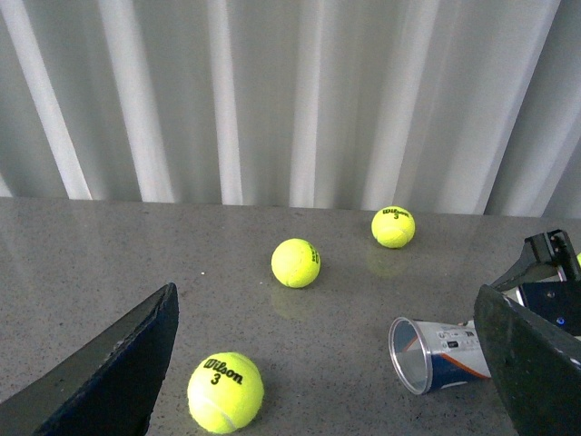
Question: What distance is the ball at x=225, y=391 from the camera at?
Answer: Approximately 30.6 centimetres.

Question: What's the depth to the spot at x=268, y=54?
Answer: Approximately 57.0 centimetres.

Question: Camera-to-spot at x=344, y=90 range?
Answer: Approximately 59.5 centimetres.

Question: What's the distance between the spot at x=344, y=90 and the can at x=436, y=355?
Answer: Approximately 43.5 centimetres.

Question: Is the can at x=436, y=355 further back in the scene than the spot at x=84, y=87?
Answer: Nope.

